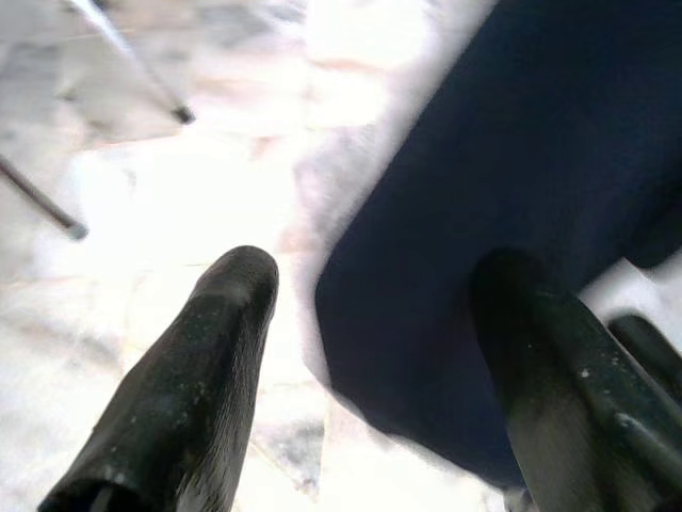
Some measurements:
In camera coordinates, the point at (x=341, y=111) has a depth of 0.84 m.
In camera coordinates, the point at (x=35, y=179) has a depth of 0.91 m.
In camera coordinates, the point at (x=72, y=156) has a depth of 0.91 m.
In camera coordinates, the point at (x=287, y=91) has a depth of 0.87 m.
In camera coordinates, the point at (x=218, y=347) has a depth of 0.06 m.
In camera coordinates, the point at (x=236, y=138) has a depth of 0.86 m.
